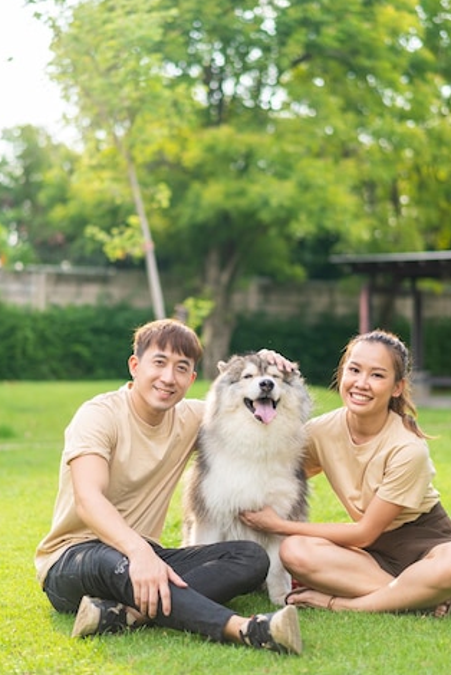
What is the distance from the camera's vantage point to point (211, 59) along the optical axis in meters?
19.5

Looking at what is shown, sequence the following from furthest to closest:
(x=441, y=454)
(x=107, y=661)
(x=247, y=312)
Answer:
(x=247, y=312) → (x=441, y=454) → (x=107, y=661)

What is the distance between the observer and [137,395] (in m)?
4.60

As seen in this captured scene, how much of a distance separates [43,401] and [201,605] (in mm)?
12065

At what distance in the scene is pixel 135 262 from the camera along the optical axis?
22.2 metres

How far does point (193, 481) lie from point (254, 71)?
1590 centimetres

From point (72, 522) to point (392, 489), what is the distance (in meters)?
1.38

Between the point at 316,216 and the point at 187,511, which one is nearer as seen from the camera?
the point at 187,511

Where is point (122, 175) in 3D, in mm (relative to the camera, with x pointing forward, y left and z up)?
(17810, 1736, 2732)

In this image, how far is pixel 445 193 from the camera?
22058 mm

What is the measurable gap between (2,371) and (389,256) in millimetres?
7455

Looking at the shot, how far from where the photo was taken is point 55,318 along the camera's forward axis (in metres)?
20.4

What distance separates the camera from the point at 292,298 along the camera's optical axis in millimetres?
23616

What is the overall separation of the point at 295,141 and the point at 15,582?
14688mm

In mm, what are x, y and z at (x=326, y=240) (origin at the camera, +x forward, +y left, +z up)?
(24515, -2356, 2256)

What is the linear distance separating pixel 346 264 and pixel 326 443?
1479cm

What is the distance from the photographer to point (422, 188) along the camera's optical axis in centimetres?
2215

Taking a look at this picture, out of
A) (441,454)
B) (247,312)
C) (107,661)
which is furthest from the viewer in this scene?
(247,312)

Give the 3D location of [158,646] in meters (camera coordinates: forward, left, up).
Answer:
(4.10, 0.26, -1.19)

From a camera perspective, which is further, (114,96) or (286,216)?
(286,216)

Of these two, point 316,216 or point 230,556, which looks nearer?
point 230,556

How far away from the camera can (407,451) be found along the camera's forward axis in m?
4.58

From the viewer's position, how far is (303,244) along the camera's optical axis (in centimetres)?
2436
